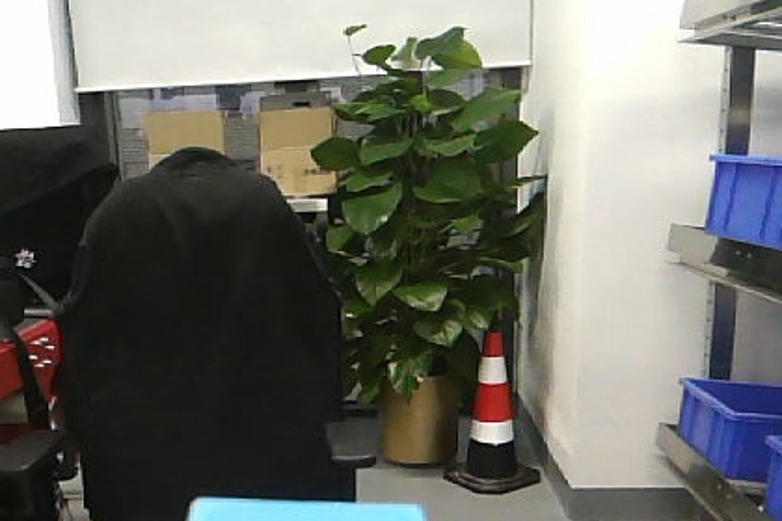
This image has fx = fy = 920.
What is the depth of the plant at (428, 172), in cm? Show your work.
True span ≈ 110.0 cm
Opposite edges: (408, 40), (460, 383)
Apparent span = sqrt((460 - 408)^2 + (383 - 40)^2) = 347 px
Depth = focal length * true span / apparent span = 920 * 110.0 / 347 = 291.6 cm
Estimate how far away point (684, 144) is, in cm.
234.2
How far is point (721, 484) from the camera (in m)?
2.056
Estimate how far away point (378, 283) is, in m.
2.861
